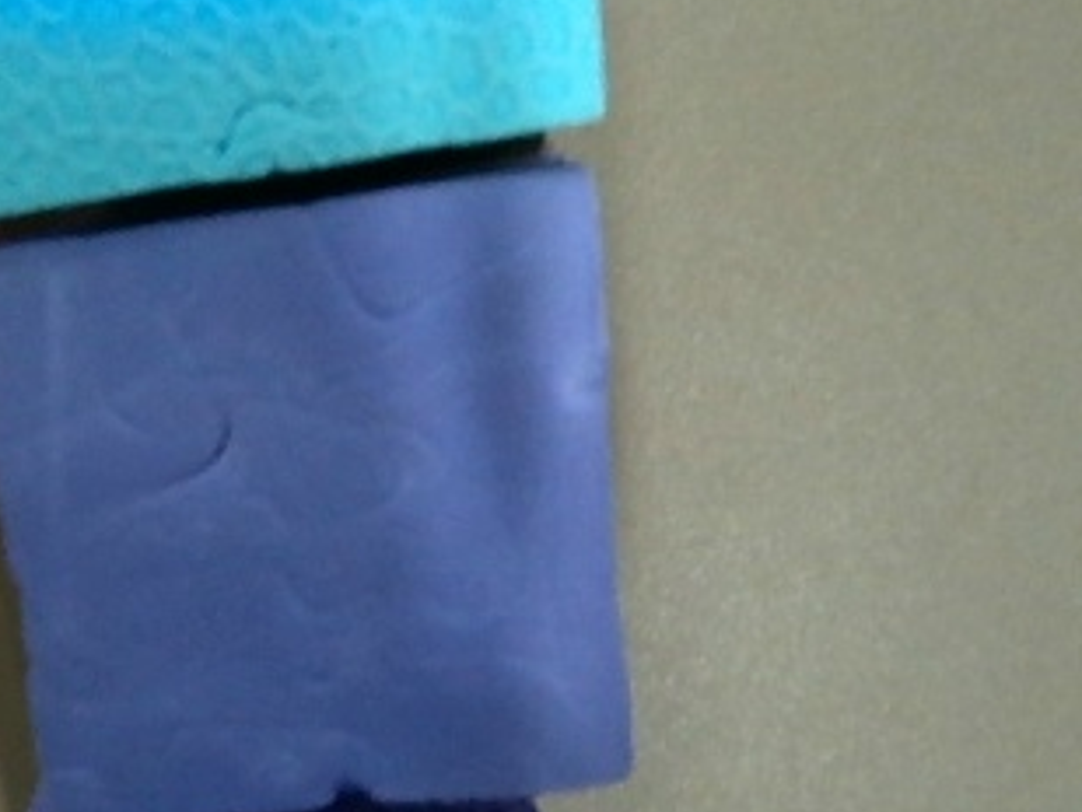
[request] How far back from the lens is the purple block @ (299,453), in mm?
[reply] Roughly 126 millimetres from the viewpoint.
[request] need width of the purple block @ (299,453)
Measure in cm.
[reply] Looks like 5.7 centimetres.
